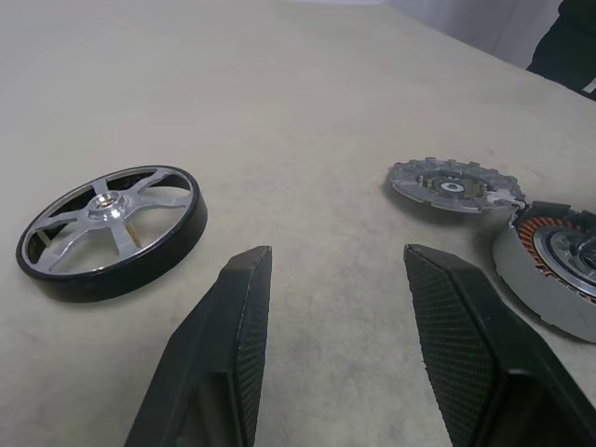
<question>Identify whichever of the spot at pixel <133, 352> and the spot at pixel <131, 196> lies farther from the camera.</question>
<answer>I think the spot at pixel <131, 196>.</answer>
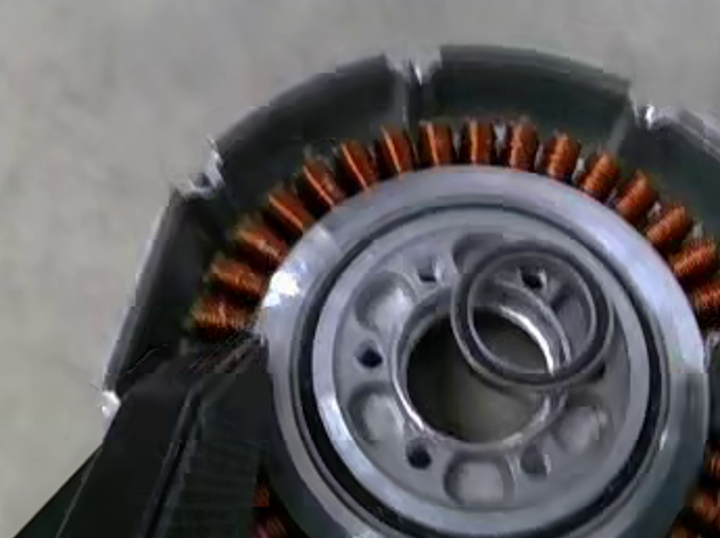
<question>Identify whichever of the spot at pixel <314, 161> and the spot at pixel <113, 463> lies farther from the camera.</question>
<answer>I think the spot at pixel <314, 161>.</answer>
